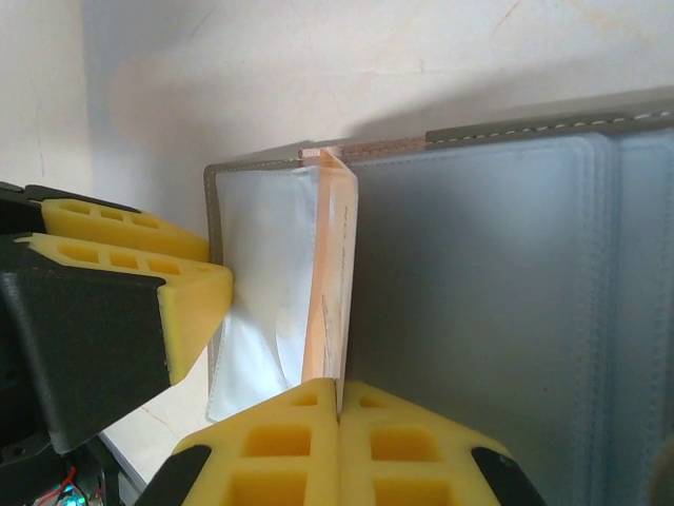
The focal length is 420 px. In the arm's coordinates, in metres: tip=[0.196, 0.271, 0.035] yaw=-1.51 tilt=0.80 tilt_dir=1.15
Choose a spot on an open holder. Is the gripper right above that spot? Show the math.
Open holder: pixel (474, 316)
Where the gripper would land: (402, 369)
Offset right in the picture ≈ 0.020 m
Offset up in the picture ≈ 0.019 m
Picture right, in the arm's axes = (cos(yaw), sin(yaw)) = (cos(-1.51), sin(-1.51)) = (0.061, -0.998)
Picture up, in the arm's axes = (-sin(yaw), cos(yaw)) = (0.998, 0.061)
Move = offset right × picture right + offset up × picture up = 0.020 × (0.061, -0.998) + 0.019 × (0.998, 0.061) = (0.020, -0.019) m
Goal = tip + move = (0.196, 0.271) + (0.020, -0.019) = (0.216, 0.252) m
Distance to move = √(0.020² + (-0.019)²) = 0.028 m
Lined up (within 0.02 m)? 0.028 ≥ 0.02, so no
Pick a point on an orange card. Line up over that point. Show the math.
Orange card: pixel (329, 285)
Where the gripper would land: (402, 369)
Offset right in the picture ≈ -0.018 m
Offset up in the picture ≈ 0.022 m
Picture right, in the arm's axes = (cos(yaw), sin(yaw)) = (cos(-1.51), sin(-1.51)) = (0.061, -0.998)
Picture up, in the arm's axes = (-sin(yaw), cos(yaw)) = (0.998, 0.061)
Move = offset right × picture right + offset up × picture up = -0.018 × (0.061, -0.998) + 0.022 × (0.998, 0.061) = (0.021, 0.019) m
Goal = tip + move = (0.196, 0.271) + (0.021, 0.019) = (0.217, 0.290) m
Distance to move = √(0.021² + 0.019²) = 0.028 m
Lined up before moving (within 0.02 m)? 0.028 ≥ 0.02, so no
